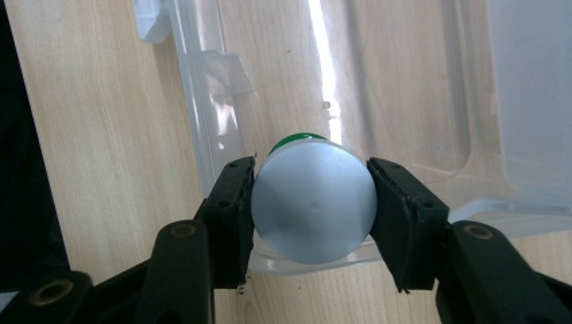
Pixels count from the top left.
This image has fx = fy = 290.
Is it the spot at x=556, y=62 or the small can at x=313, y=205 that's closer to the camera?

The small can at x=313, y=205

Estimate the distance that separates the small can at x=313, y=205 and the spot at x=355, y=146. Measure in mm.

Approx. 148 mm

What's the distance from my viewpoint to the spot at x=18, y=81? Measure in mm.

Approx. 268 mm

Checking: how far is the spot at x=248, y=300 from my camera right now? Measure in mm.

Approx. 234 mm

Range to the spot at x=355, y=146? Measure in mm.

Approx. 226 mm

